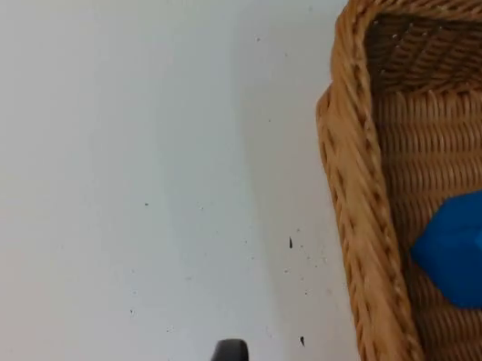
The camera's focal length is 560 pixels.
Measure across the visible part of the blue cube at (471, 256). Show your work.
Real size ≈ 6.6 cm
Edges: (471, 194), (471, 306)
Size in the image = 306 − 194 = 112 px
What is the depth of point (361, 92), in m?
0.270
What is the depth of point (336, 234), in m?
0.333
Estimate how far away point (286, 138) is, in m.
0.328
